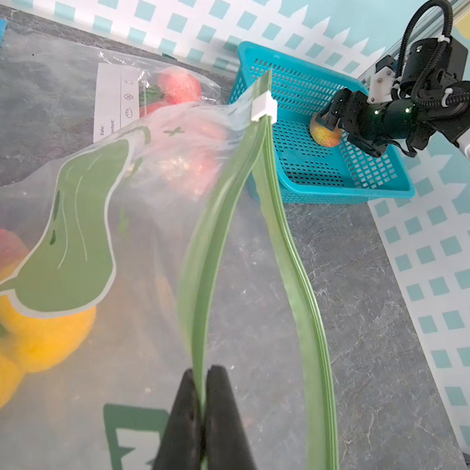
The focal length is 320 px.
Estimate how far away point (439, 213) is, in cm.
65.3
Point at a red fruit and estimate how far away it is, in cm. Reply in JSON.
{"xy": [181, 88], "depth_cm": 46.8}
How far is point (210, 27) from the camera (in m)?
0.60
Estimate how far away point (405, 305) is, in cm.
62.6
